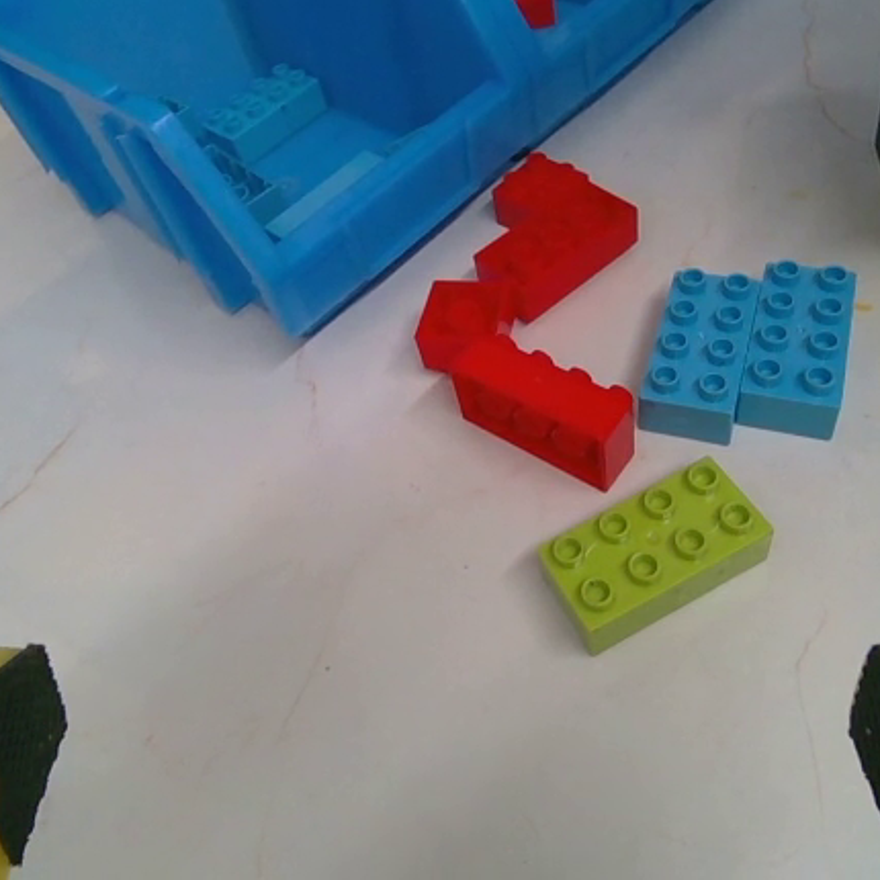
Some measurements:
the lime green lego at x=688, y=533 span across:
3.3 centimetres.
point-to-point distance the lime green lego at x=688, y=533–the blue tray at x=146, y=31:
39.4 centimetres.
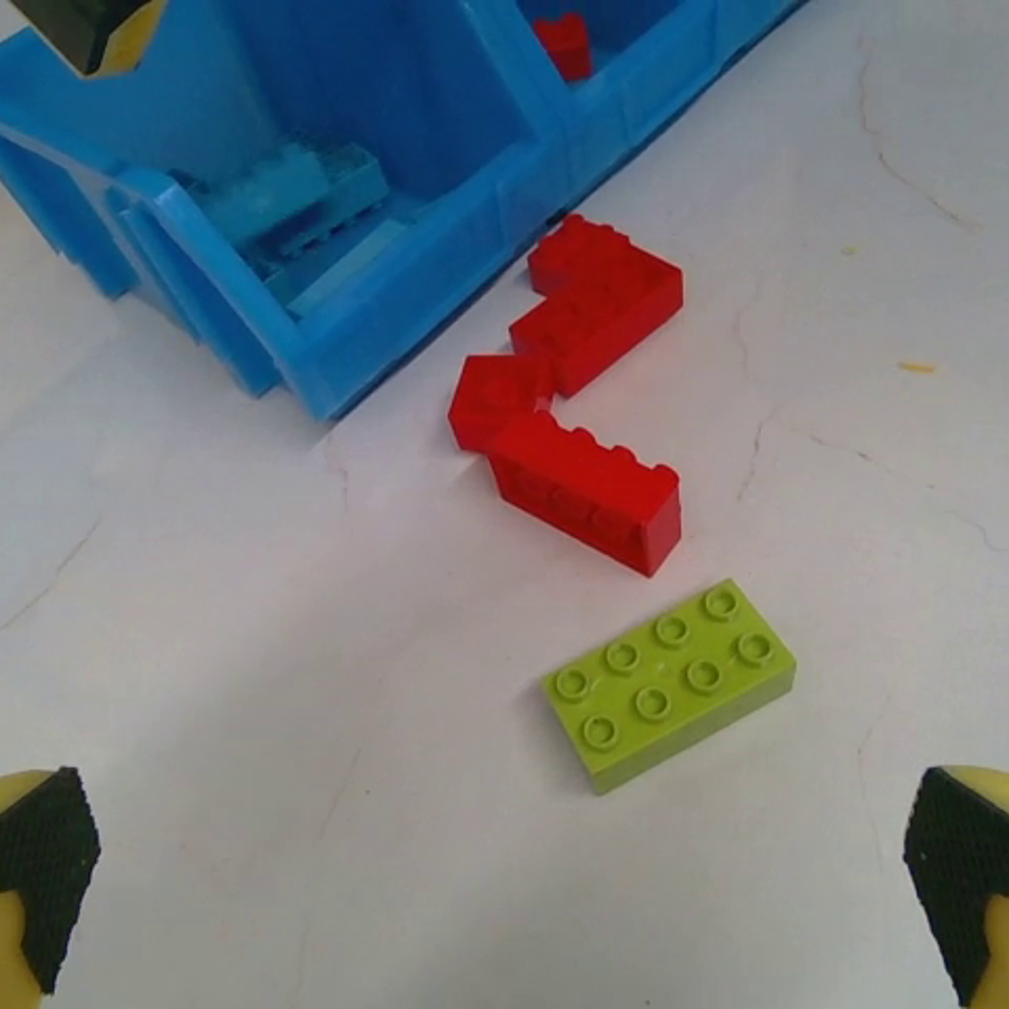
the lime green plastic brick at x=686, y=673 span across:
3.4 centimetres.
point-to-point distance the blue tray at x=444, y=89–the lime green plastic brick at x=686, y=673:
26.1 centimetres.
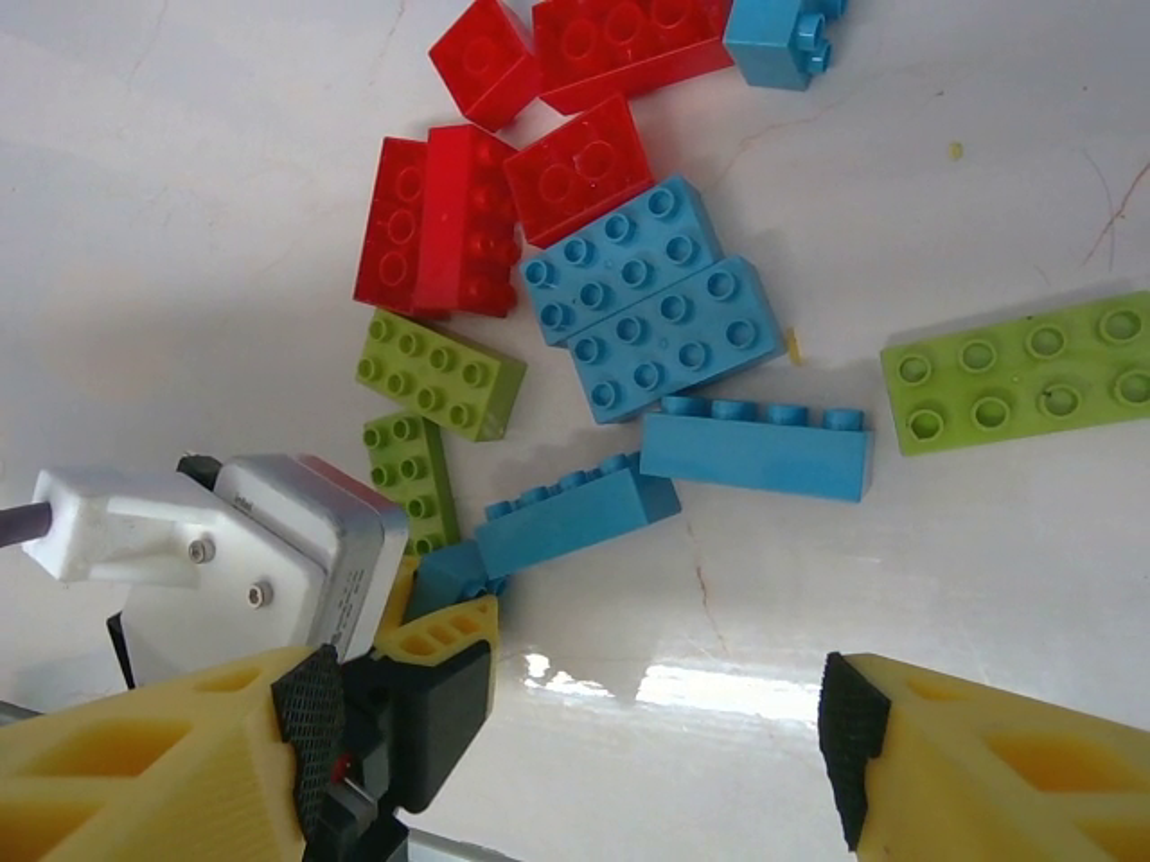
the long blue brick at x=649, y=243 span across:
2.8 centimetres.
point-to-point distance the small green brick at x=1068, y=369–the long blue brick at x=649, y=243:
12.1 centimetres.
